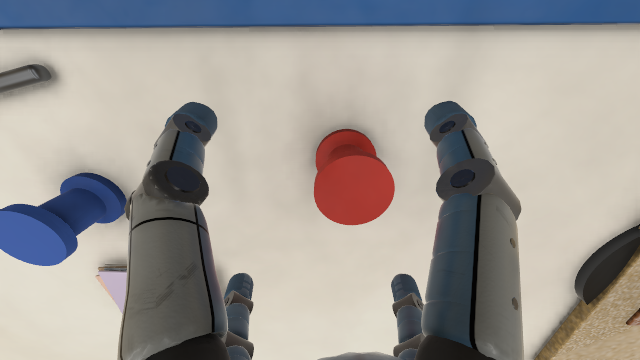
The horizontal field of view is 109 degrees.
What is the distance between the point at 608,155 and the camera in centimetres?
20.1

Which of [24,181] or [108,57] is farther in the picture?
[24,181]

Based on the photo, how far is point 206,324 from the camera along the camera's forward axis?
0.135 feet

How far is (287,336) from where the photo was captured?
328 mm

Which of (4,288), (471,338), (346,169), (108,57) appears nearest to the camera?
(471,338)

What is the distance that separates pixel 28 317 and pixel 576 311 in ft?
2.357

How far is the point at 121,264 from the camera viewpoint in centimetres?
26.1

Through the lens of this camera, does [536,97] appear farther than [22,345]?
No

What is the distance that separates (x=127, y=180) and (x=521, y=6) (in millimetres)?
333

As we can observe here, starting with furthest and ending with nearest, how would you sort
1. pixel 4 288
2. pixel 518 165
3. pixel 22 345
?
pixel 22 345 → pixel 4 288 → pixel 518 165

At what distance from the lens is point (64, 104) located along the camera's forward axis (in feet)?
0.598

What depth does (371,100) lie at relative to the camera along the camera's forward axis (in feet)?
0.591

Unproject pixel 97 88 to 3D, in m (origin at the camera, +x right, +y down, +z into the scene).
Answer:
(-0.172, -0.071, 0.177)

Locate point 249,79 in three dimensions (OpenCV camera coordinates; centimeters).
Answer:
(-5.3, -7.6, 17.4)

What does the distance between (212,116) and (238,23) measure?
0.095m

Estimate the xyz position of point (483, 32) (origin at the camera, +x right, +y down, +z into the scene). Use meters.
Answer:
(0.114, -0.102, 0.159)

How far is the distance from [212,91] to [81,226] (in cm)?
15.7

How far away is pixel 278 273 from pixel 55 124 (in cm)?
24.4

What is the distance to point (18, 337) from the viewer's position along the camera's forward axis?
0.331 metres

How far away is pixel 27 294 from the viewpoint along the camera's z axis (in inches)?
11.34

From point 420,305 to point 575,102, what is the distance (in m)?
0.203

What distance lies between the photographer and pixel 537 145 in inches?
7.74
